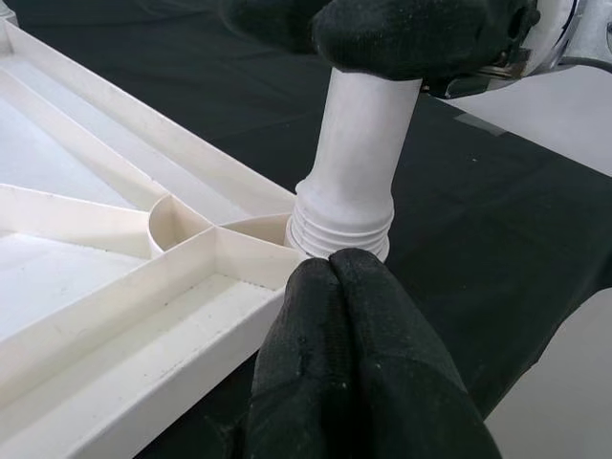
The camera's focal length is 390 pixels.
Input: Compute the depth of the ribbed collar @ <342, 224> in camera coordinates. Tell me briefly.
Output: The z-distance from the camera to the ribbed collar @ <342, 224> is 20.1 cm.
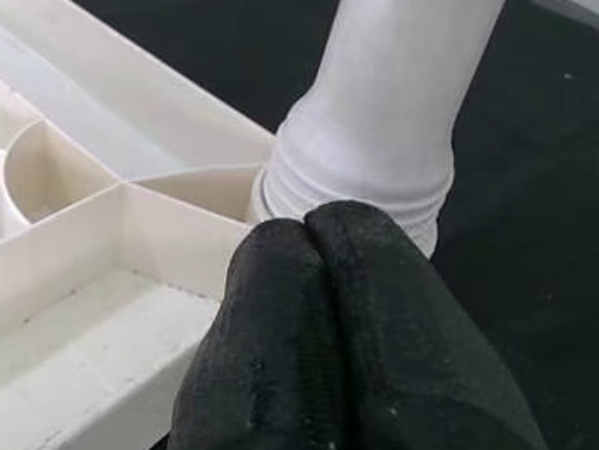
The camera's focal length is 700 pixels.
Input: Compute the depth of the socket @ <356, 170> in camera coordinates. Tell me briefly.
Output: The z-distance from the camera to the socket @ <356, 170> is 19.3 cm.
